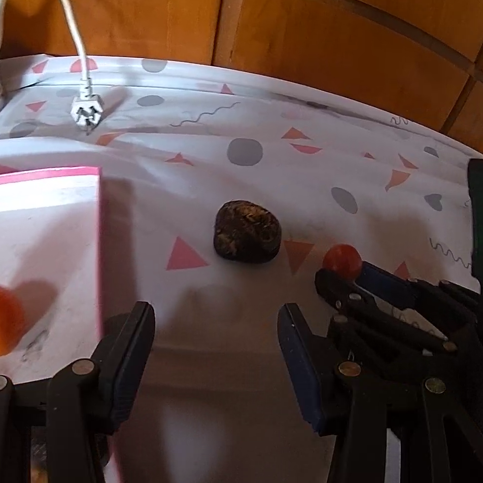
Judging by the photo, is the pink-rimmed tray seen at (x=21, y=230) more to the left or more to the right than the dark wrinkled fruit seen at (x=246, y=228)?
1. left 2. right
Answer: 1
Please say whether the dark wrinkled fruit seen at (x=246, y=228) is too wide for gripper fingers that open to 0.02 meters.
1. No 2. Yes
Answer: 2
